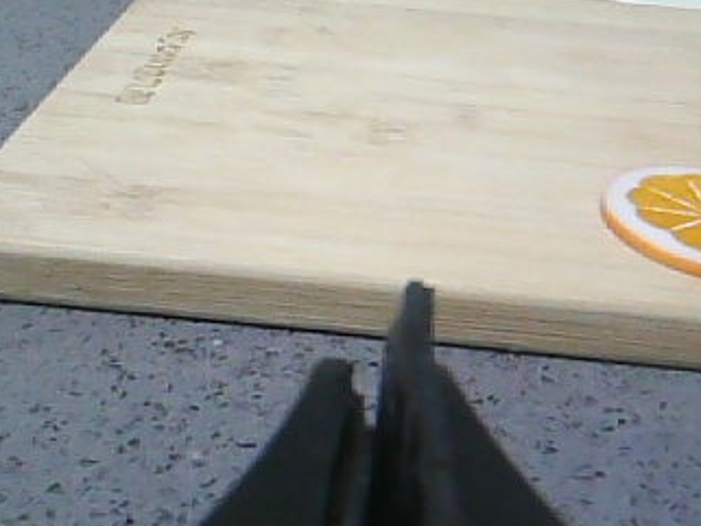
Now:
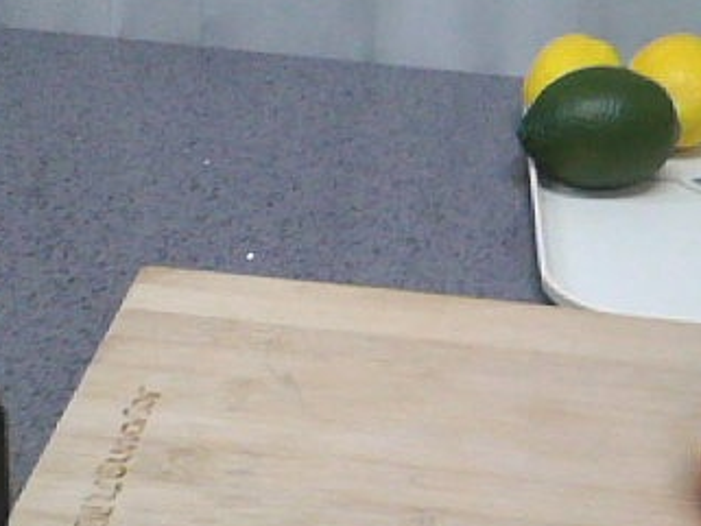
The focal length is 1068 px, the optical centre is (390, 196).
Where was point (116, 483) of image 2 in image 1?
[155, 79]
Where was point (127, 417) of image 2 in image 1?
[163, 43]
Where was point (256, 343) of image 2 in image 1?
[289, 7]
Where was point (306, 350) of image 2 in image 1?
[341, 12]
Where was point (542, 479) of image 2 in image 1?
[587, 91]
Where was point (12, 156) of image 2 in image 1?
out of view
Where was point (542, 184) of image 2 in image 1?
out of view
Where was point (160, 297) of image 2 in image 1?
out of view
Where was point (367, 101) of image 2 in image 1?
out of view
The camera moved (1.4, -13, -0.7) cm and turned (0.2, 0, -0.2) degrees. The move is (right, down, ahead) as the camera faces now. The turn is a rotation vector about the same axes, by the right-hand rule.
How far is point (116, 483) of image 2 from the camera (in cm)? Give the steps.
In image 1: (155, 79)
Lens distortion: small
Without the rotation = (155, 79) rotated by (-0.2, 0, 0.2) degrees = (155, 82)
Parallax in y = 82 − 483 = -401 px
Pixels from centre = 82 − 196 = -114 px
Depth = (focal length × move down − pixels from centre × move ahead) / parallax = (1068 × (-13) − (-114) × (-0.7)) / (-401) = (-13884 − 79.8) / (-401) = -13963.8 / (-401) = 34.8 cm
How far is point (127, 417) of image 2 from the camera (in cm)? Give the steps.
In image 1: (163, 43)
Lens distortion: small
Without the rotation = (163, 43) rotated by (-0.2, 0, 0.2) degrees = (164, 46)
Parallax in y = 46 − 417 = -371 px
Pixels from centre = 46 − 196 = -150 px
Depth = (focal length × move down − pixels from centre × move ahead) / parallax = (1068 × (-13) − (-150) × (-0.7)) / (-371) = (-13884 − 105) / (-371) = -13989 / (-371) = 37.7 cm
